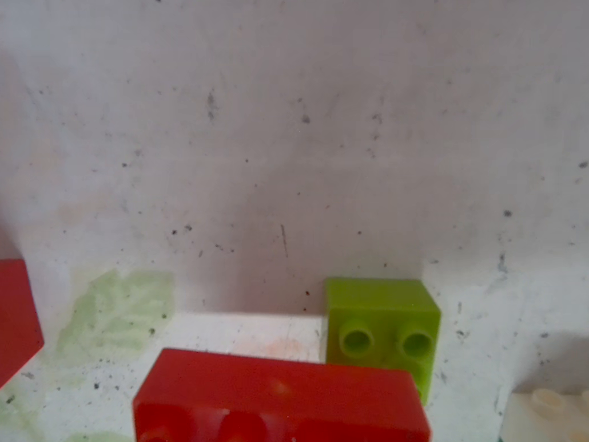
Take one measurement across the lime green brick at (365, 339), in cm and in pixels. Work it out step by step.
True size ≈ 3.1 cm
Edge pixels: (327, 338), (436, 341)
Size in pixels = √((436 - 327)² + (341 - 338)²) = 109 px
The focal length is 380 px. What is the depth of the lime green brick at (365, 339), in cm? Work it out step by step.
Distance from the camera = focal length × true size / size in pixels = 380 × 3.1 / 109 = 10.8 cm
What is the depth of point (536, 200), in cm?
11.6
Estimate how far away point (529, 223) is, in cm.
11.8
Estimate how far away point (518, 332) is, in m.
0.130
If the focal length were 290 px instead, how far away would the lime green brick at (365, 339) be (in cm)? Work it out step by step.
Distance from the camera = focal length × true size / size in pixels = 290 × 3.1 / 109 = 8.2 cm
